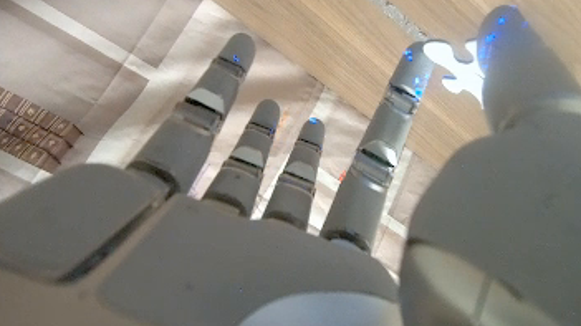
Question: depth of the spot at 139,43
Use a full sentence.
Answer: The spot at 139,43 has a depth from the camera of 501 millimeters.

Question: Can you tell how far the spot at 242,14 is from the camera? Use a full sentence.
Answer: By my estimate, the spot at 242,14 is 489 millimeters from the camera.

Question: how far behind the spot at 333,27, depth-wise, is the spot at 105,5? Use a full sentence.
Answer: The difference in camera distance, the spot at 105,5 minus the spot at 333,27, is 95 millimeters.

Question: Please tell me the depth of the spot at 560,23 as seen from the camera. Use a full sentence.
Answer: The estimated depth of the spot at 560,23 from the camera is 219 millimeters.

